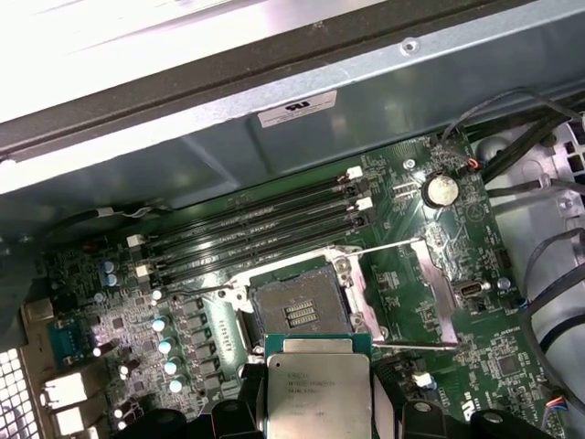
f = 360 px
How far is pixel 277,288 away from the silver-topped cpu @ 317,396?
4.1 inches

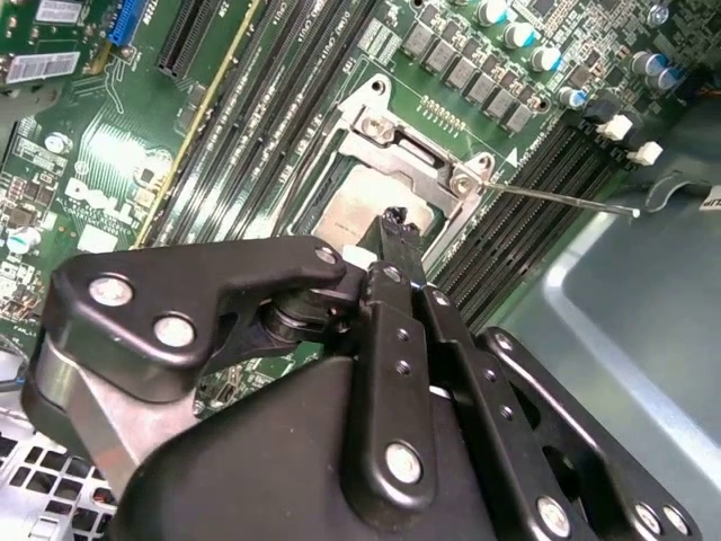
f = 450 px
How far is the thin locking lever @ 562,200 away from pixel 299,33?
5.1 inches

